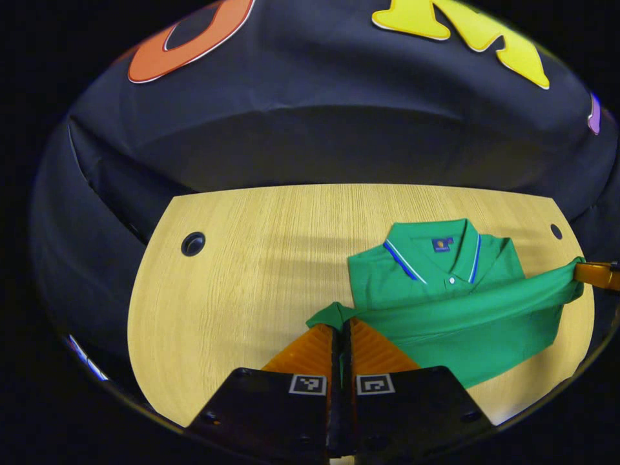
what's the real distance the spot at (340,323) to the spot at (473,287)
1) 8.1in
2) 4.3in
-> 1)
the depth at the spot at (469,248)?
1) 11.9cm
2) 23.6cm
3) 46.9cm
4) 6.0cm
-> 2)
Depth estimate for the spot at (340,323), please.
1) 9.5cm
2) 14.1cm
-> 2)
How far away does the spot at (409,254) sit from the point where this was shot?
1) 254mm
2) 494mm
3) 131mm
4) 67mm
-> 1)
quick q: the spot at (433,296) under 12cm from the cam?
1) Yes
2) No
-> 2)
